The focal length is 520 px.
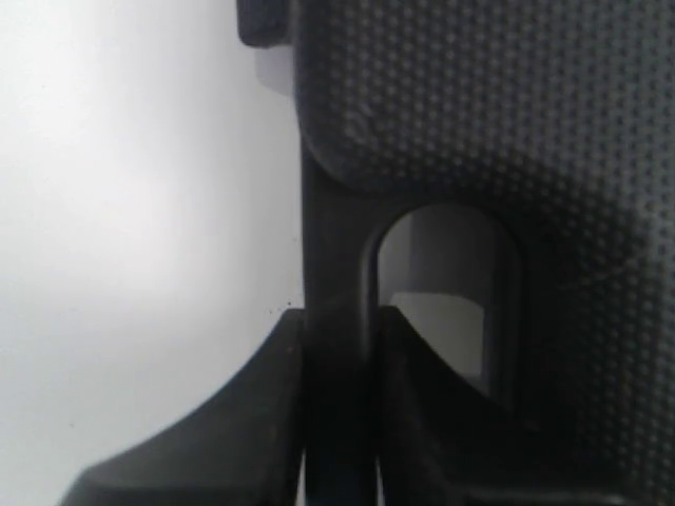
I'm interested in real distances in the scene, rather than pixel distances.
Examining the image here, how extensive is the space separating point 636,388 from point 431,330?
0.052 metres

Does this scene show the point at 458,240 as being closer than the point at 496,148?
No

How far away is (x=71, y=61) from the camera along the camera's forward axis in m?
0.123

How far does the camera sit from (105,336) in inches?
5.31

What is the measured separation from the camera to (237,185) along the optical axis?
124 mm

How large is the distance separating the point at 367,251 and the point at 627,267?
4.0 cm

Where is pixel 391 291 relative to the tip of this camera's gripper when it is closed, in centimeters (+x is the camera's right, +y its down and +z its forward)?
(1.2, -1.7, 0.4)

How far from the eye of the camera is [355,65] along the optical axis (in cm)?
7.6

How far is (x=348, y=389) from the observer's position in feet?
0.319

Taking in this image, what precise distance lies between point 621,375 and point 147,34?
0.116 m

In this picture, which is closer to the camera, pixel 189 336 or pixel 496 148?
pixel 496 148

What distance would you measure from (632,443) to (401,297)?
2.20 inches

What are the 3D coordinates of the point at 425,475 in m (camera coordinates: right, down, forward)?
(0.011, 0.031, 0.066)

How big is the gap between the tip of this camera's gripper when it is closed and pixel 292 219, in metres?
0.037

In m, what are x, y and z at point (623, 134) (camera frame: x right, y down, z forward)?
(0.040, -0.013, 0.073)

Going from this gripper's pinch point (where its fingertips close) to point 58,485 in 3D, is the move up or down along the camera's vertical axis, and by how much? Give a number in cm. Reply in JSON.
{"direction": "down", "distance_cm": 3.9}

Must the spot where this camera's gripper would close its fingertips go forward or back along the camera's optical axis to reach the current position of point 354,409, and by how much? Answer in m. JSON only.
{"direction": "back", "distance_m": 0.022}

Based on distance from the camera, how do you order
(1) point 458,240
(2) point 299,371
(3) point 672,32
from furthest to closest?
(1) point 458,240 > (2) point 299,371 > (3) point 672,32

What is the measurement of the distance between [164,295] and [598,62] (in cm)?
10.7

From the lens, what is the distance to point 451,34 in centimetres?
7.4

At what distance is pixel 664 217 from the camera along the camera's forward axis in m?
0.073

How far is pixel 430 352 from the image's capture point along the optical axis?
0.095 m

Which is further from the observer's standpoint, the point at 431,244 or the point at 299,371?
the point at 431,244

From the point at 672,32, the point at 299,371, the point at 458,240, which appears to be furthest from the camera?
the point at 458,240

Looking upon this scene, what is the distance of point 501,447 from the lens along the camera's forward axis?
0.064 meters

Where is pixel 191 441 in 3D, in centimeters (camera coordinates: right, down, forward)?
(-1.8, 2.6, 6.4)
